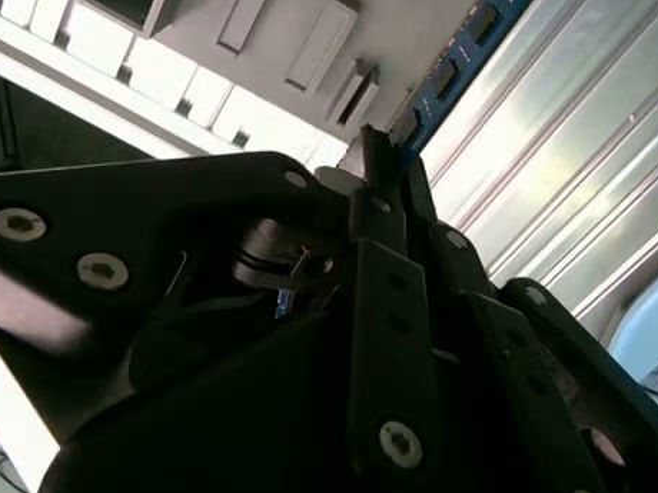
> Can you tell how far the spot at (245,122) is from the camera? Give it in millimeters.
Maybe 353 mm.
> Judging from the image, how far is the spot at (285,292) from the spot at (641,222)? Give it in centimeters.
Roughly 34.3 cm.
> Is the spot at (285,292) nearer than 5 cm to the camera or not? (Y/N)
N
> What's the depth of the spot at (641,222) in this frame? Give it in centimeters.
Depth: 37.5 cm.
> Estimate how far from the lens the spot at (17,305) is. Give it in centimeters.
It's about 6.9 cm away.
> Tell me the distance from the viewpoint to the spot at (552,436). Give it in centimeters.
Its depth is about 7.7 cm.
